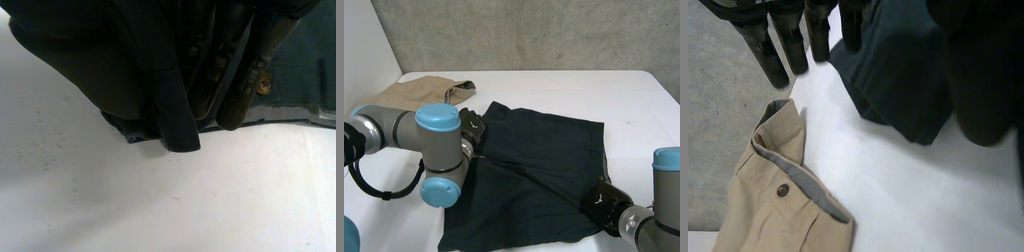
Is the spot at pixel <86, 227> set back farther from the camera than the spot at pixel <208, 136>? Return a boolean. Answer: False
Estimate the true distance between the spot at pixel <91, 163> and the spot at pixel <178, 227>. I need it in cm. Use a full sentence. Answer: The real-world distance between the spot at pixel <91, 163> and the spot at pixel <178, 227> is approximately 7.2 centimeters.
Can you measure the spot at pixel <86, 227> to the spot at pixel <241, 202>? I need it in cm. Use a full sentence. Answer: The spot at pixel <241, 202> lies at a distance from the spot at pixel <86, 227> of about 11.9 centimeters.
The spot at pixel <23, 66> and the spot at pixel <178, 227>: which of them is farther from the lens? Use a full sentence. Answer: As for the spot at pixel <23, 66> and the spot at pixel <178, 227>, the farther away is the spot at pixel <178, 227>.
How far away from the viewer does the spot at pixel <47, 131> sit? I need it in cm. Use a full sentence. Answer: The spot at pixel <47, 131> is at a depth of 10.9 centimeters.
